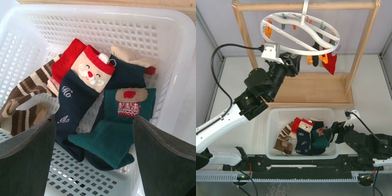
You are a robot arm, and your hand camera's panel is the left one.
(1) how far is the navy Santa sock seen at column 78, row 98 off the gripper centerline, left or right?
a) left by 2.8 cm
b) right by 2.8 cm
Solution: a) left by 2.8 cm
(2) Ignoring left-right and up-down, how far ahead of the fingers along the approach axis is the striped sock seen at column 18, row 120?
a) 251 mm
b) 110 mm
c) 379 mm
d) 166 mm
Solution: b) 110 mm
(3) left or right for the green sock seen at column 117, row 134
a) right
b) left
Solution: a) right
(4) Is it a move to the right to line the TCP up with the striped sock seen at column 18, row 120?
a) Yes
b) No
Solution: b) No
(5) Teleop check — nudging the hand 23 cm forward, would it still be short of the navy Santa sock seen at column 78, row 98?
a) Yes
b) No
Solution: b) No
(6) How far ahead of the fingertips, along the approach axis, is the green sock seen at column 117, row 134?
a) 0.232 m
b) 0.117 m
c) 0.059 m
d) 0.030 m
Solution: d) 0.030 m
